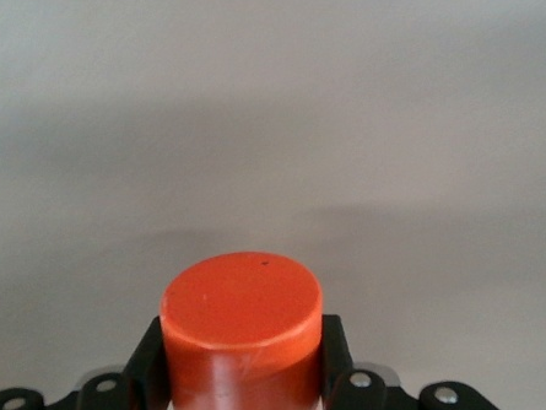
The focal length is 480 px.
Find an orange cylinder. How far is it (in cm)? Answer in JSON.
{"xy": [242, 312], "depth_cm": 12.9}
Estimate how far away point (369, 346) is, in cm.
23.0
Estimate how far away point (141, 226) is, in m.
0.216
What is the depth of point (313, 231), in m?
0.214
